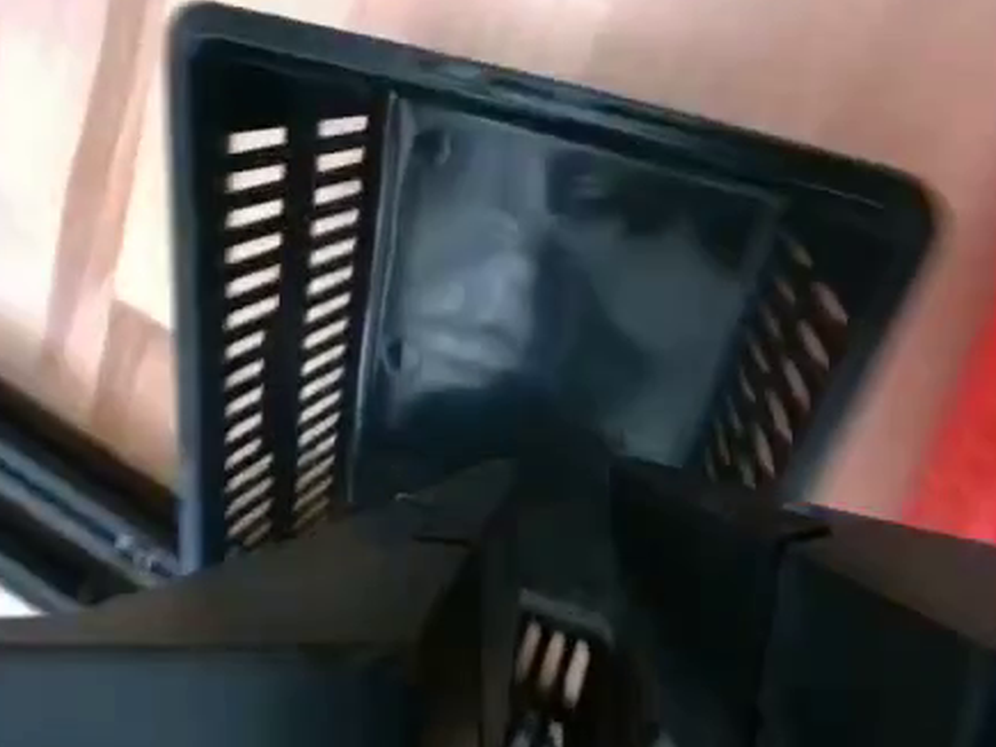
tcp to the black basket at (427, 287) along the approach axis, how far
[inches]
3.3 inches along the approach axis.

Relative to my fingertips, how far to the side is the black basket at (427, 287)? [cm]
It comes to 2.5 centimeters left.

